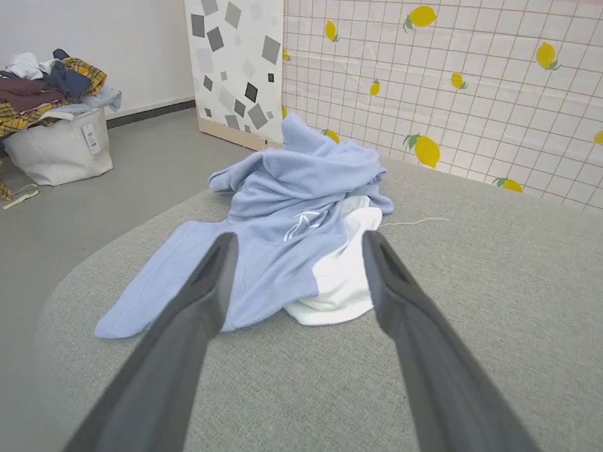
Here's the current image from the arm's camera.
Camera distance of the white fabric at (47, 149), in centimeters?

108.4 centimeters

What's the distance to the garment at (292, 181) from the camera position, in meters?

0.289 meters

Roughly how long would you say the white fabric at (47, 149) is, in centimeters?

33.7 centimeters

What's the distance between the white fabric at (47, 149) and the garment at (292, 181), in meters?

1.186 meters

